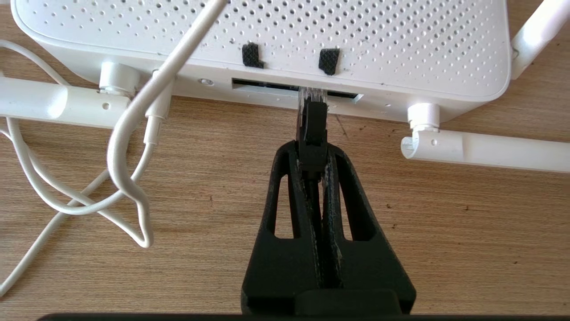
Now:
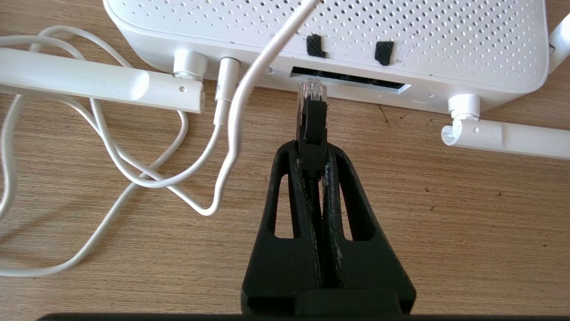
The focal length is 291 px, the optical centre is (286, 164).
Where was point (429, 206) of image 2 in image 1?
[391, 223]
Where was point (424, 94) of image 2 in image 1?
[380, 103]
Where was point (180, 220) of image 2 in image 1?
[115, 246]
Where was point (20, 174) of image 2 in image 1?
out of view
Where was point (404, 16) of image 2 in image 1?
[352, 21]
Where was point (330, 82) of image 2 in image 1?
[279, 93]
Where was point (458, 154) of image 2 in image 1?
[422, 166]
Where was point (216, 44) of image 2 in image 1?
[142, 56]
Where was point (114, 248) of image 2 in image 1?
[39, 279]
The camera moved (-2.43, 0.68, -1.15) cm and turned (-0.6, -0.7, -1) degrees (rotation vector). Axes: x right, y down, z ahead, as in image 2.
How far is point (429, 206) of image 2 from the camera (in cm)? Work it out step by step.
Match in image 1: (391, 223)
Lens distortion: small
Without the rotation = (391, 223) rotated by (0.6, 0.7, 1) degrees = (394, 222)
Shift in x = 394 - 429 = -35 px
Pixels from centre = 394 - 286 = 108 px
Depth = (focal length * move right - pixels from centre * move ahead) / shift = (291 * (-2.43) - 108 * (-1.15)) / (-35) = (-707.13 - (-124.2)) / (-35) = -582.93 / (-35) = 16.7 cm
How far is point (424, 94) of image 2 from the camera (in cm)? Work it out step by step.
Match in image 1: (380, 103)
Lens distortion: small
Without the rotation = (380, 103) rotated by (0.6, 0.7, 1) degrees = (385, 101)
Shift in x = 385 - 424 = -39 px
Pixels from centre = 385 - 286 = 99 px
Depth = (focal length * move right - pixels from centre * move ahead) / shift = (291 * (-2.43) - 99 * (-1.15)) / (-39) = (-707.13 - (-113.85)) / (-39) = -593.28 / (-39) = 15.2 cm
